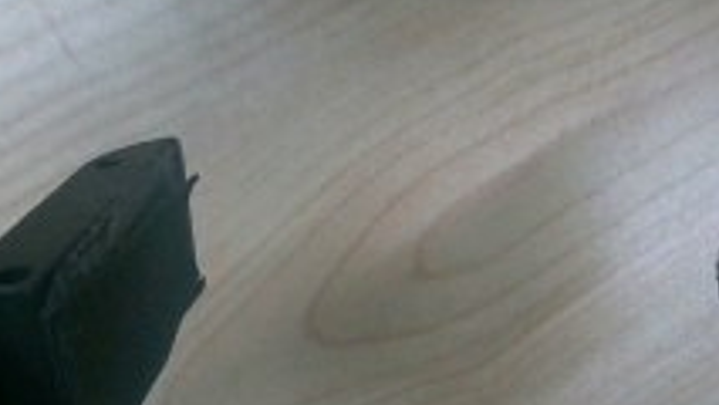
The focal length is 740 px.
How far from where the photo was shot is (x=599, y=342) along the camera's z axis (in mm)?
128

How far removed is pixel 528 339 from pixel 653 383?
0.024 m

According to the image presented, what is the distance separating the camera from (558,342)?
0.128m

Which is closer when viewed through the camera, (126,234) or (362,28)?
(126,234)

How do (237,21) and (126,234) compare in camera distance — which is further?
(237,21)

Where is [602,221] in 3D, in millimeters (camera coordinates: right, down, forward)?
(43, 3, 128)

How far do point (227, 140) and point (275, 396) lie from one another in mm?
45

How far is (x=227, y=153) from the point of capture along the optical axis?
5.09 inches

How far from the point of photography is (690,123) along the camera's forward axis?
5.04 inches

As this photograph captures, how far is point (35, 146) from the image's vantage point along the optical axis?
13.0 cm

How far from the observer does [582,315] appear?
0.419ft

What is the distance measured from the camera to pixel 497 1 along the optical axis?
129 millimetres

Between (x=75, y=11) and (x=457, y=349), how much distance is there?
8.9 centimetres

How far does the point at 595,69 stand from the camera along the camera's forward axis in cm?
12.8

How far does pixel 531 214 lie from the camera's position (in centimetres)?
12.8

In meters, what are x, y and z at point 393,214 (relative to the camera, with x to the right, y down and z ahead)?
(0.006, 0.002, 0.129)

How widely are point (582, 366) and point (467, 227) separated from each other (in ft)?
0.105

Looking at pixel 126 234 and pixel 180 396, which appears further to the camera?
pixel 180 396

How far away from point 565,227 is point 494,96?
2.7 cm

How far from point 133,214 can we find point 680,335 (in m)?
0.095

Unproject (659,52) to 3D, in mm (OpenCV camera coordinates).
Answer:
(54, -27, 128)
